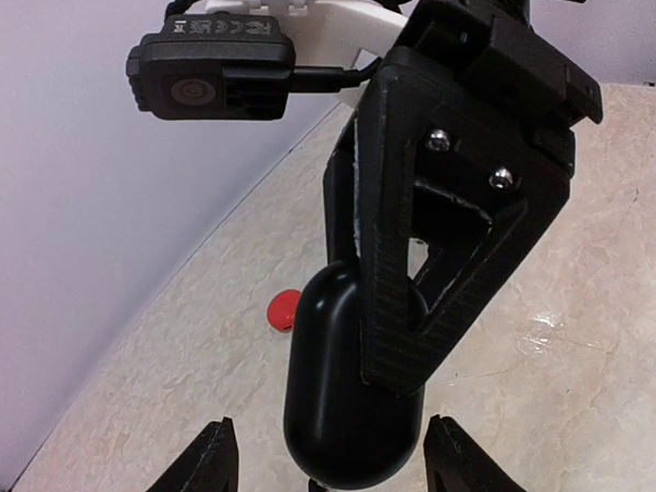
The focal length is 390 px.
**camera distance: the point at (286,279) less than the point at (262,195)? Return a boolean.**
True

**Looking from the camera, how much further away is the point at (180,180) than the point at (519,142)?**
Approx. 54.8 cm

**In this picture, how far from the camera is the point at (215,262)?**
Approx. 58.7 cm

